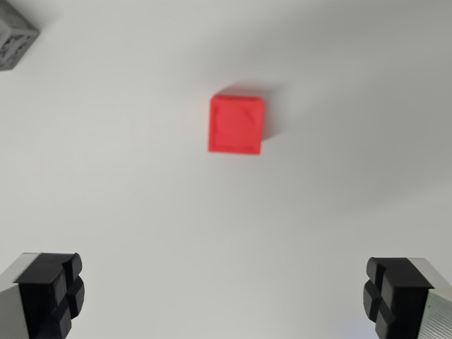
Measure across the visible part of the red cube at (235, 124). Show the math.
True size ≈ 5.3 cm
Edges: (210, 123), (263, 126)
Size in the image = √((263 − 210)² + (126 − 123)²) = 53 px
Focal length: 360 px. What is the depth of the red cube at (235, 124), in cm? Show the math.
Depth = focal length × true size ÷ size in the image = 360 × 5.3 ÷ 53 = 36.0 cm
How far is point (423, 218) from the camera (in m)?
0.435
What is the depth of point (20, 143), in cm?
41.4
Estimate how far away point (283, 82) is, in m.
0.390
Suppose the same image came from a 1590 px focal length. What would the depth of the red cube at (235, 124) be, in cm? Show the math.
Depth = focal length × true size ÷ size in the image = 1590 × 5.3 ÷ 53 = 159.0 cm
